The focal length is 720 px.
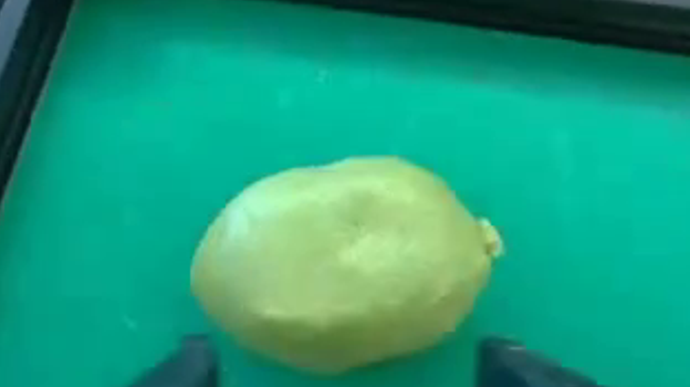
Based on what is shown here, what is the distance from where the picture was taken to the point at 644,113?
19.3 cm

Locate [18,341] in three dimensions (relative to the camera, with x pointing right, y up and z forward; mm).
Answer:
(-81, -37, 170)

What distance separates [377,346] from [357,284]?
1.4 cm

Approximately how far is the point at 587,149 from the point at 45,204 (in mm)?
141

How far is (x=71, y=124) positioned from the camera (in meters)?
0.19

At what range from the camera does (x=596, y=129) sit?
191mm

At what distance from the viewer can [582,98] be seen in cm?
19.5

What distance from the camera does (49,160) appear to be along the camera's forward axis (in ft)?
0.62

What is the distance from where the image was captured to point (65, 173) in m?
0.19

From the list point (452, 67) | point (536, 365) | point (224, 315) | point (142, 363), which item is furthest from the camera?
point (452, 67)

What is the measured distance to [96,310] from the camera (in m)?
0.17

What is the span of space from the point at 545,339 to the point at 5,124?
0.485 feet

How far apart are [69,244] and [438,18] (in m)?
0.12

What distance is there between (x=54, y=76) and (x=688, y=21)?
17.0cm

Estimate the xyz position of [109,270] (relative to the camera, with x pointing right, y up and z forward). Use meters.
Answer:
(-0.060, -0.020, 0.177)

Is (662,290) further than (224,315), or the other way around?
(662,290)

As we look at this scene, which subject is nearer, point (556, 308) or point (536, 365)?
point (536, 365)

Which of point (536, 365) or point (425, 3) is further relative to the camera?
point (425, 3)

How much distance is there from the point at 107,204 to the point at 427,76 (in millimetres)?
92

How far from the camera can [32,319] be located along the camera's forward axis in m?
0.17

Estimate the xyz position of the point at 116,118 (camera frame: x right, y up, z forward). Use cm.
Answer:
(-6.3, 2.0, 19.3)

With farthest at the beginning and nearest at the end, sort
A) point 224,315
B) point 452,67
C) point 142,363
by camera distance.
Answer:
1. point 452,67
2. point 142,363
3. point 224,315

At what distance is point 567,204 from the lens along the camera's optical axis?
0.18 meters
